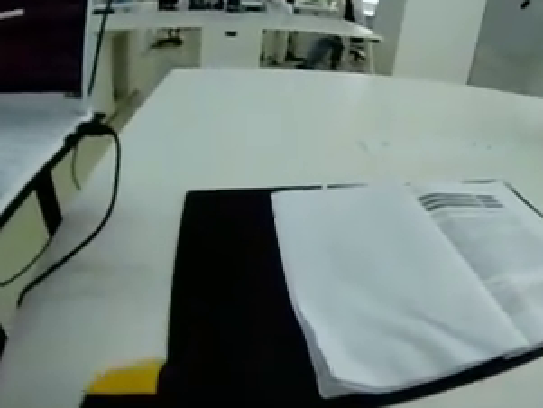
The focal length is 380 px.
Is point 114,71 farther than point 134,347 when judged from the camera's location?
Yes

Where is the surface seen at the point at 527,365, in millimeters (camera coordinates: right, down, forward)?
(207, 145, 249)

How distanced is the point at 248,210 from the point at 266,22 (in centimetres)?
234.0

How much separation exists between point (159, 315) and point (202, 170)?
266 mm

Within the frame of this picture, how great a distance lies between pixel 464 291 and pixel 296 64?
4.738 metres

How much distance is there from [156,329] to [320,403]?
0.492 ft

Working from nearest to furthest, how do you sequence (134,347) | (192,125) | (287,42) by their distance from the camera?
(134,347), (192,125), (287,42)

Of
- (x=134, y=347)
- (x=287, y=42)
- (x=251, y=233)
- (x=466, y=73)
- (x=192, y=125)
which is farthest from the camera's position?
(x=287, y=42)

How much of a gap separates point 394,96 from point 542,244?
0.649 m

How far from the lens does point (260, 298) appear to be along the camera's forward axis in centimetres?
34.0

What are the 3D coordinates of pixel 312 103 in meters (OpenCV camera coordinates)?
(0.087, -0.224, 0.830)

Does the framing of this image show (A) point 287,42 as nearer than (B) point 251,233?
No

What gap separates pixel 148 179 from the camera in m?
0.522

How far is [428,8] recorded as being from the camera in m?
2.489

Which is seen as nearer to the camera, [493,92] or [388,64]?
[493,92]

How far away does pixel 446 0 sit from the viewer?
96.42 inches

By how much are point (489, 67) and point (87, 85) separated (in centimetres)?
389.5

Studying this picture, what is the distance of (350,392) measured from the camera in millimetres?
252

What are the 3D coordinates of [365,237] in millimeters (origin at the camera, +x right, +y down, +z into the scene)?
(103, 37, 411)

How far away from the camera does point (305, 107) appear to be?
80.7cm

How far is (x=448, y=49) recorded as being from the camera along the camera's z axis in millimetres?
2681

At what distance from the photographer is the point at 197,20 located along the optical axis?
94.02 inches

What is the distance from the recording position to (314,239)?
0.412 meters
